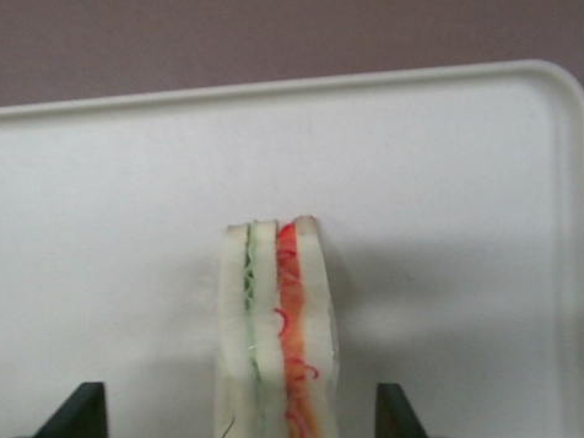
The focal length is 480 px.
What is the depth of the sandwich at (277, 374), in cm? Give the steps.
Actual size: about 4.6 cm
Endpoints: (216, 380), (337, 370)
Size in the image = sqrt((337 - 216)^2 + (380 - 370)^2) = 121 px
Distance = focal length * actual size / size in the image = 480 * 4.6 / 121 = 18.2 cm
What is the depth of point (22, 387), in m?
0.254
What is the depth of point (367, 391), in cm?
26.4
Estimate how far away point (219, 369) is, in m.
0.186
